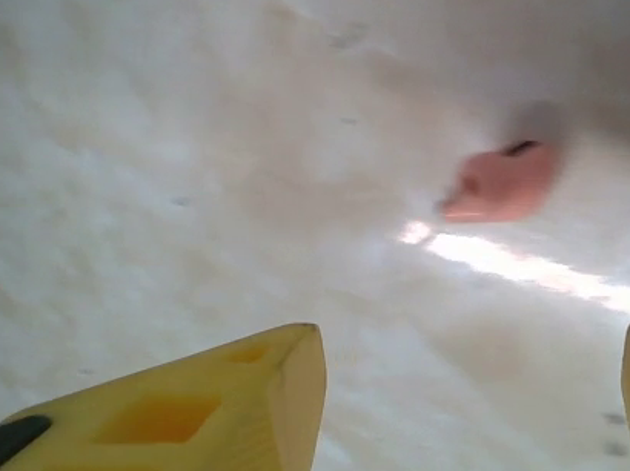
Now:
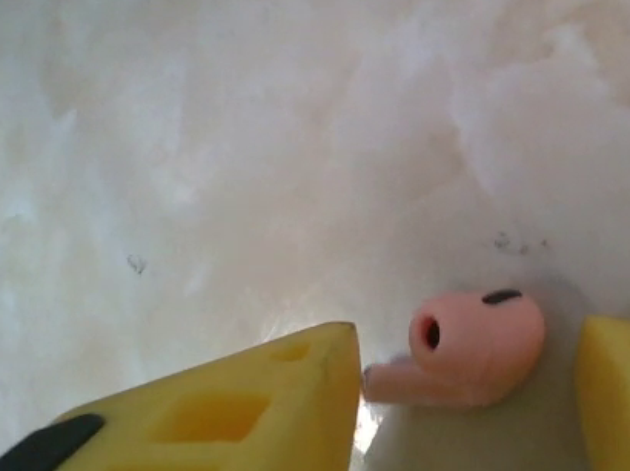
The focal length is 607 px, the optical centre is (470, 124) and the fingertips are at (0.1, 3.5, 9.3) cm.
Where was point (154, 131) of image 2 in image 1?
[136, 124]
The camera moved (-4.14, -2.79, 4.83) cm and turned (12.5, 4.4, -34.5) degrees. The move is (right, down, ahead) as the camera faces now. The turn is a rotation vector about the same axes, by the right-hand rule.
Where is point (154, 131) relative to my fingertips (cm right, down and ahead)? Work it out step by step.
In image 1: (136, 124)
Lens distortion: small
Corrected for the turn = (136, 124) rotated by (-12.5, -4.4, 34.5) degrees = (102, 41)
Shift in y = 41 − 131 = -90 px
Pixels from centre = 41 − 124 = -83 px
Depth = (focal length × move down − pixels from centre × move ahead) / shift = (607 × (-2.79) − (-83) × 4.83) / (-90) = (-1693.53 − (-400.89)) / (-90) = -1292.64 / (-90) = 14.4 cm
Right of the camera = (x − centre x) × depth / focal length = (154 − 470) × 14.4 / 607 = -7.5 cm
Down from the camera = (y − centre y) × depth / focal length = (131 − 124) × 14.4 / 607 = 0.2 cm
Offset = (right, down, depth) − fingertips = (-7.5, 0.2, 14.4) − (0.1, 3.5, 9.3) = (-7.6, -3.3, 5.1) cm
Would the fingertips close on that exact spot? no
